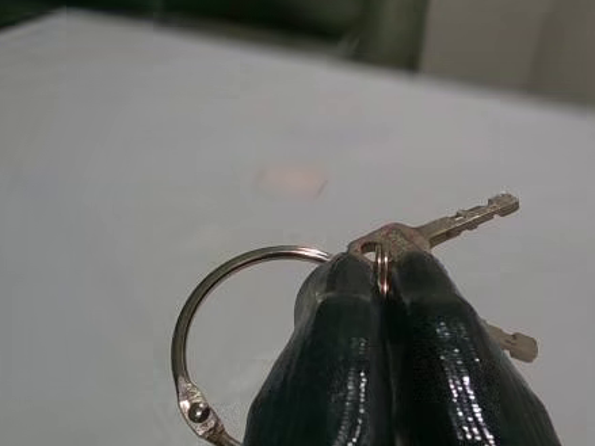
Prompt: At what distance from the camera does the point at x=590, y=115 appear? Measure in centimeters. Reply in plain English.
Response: The point at x=590, y=115 sits 80.4 cm from the camera.

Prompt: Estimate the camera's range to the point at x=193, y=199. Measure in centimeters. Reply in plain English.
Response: In this image, the depth of the point at x=193, y=199 is roughly 37.3 cm.

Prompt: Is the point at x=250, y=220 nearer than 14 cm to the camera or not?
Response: No.

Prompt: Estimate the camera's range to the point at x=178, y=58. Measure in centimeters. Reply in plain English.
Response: In camera coordinates, the point at x=178, y=58 has a depth of 88.3 cm.

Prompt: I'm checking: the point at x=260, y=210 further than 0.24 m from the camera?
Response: Yes.

